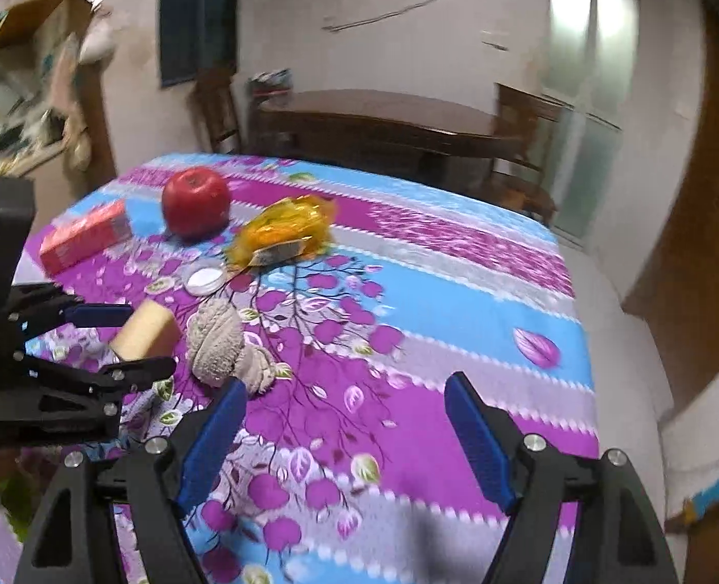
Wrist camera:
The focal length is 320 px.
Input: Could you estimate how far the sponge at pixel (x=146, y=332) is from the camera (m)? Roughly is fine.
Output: 0.17 metres
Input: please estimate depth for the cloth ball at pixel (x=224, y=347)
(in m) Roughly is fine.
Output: 0.16 metres
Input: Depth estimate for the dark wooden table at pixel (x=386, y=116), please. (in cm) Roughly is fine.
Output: 88 centimetres
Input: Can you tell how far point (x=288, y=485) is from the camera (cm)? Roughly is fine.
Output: 14 centimetres
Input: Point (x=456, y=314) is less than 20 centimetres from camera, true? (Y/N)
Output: N
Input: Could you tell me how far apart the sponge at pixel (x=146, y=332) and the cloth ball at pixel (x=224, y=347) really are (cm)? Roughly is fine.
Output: 6 centimetres
